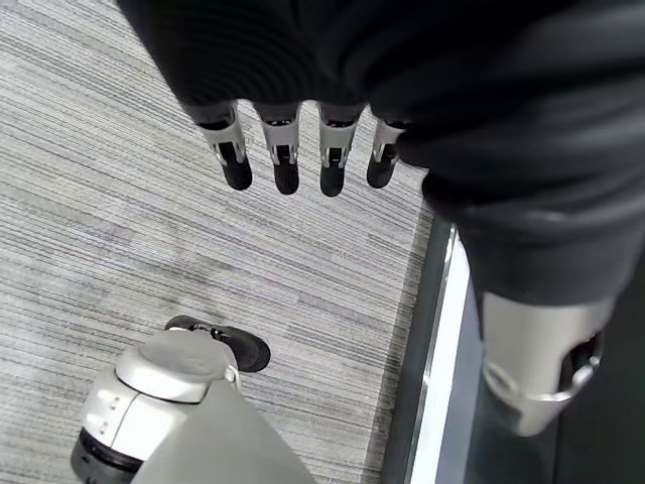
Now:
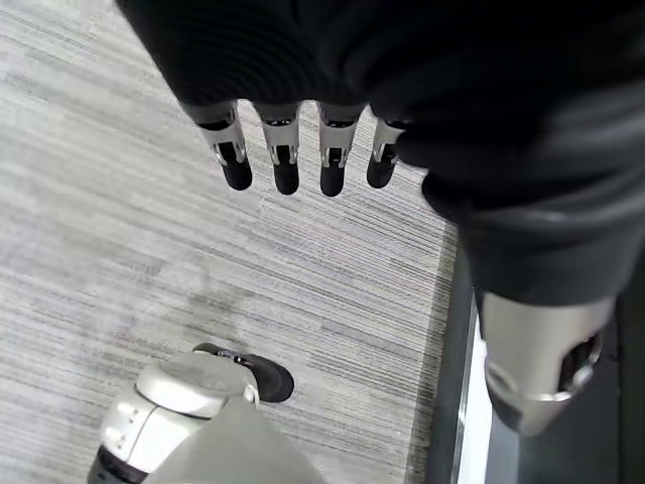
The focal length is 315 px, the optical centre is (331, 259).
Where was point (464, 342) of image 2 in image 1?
[432, 315]
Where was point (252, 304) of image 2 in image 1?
[229, 276]
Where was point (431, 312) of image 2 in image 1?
[403, 286]
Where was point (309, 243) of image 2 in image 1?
[288, 216]
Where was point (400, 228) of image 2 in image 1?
[379, 203]
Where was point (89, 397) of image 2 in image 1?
[60, 369]
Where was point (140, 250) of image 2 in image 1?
[108, 219]
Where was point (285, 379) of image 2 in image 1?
[262, 350]
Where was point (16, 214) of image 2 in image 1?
out of view
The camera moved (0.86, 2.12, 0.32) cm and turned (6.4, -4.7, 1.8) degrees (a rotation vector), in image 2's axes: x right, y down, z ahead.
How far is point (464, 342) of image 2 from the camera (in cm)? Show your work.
Match in image 1: (432, 315)
Lens distortion: small
Corrected for the turn = (432, 315) rotated by (-6.4, 4.7, -1.8) degrees = (467, 351)
Shift in y = 351 − 342 = 9 px, too small to triangulate
Estimated depth ≈ 56.7 cm
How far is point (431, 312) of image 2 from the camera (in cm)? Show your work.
Match in image 1: (403, 286)
Lens distortion: small
Corrected for the turn = (403, 286) rotated by (-6.4, 4.7, -1.8) degrees = (434, 320)
Shift in y = 320 − 312 = 8 px, too small to triangulate
Estimated depth ≈ 71.3 cm
